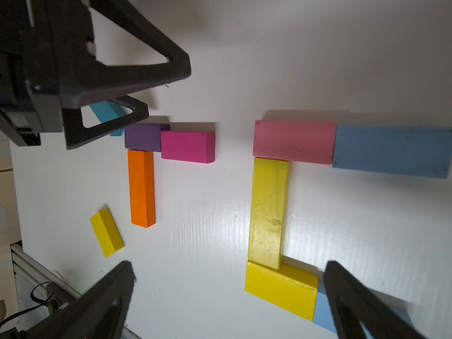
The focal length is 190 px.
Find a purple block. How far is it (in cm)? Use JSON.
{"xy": [141, 134], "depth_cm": 21.4}
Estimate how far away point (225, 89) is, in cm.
17.7
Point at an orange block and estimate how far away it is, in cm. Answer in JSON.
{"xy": [139, 158], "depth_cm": 22.0}
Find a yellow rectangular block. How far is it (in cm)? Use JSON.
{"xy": [104, 225], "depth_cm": 26.5}
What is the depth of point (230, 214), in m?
0.188
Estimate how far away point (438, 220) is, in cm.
12.5
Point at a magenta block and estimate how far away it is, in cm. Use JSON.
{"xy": [187, 146], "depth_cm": 18.5}
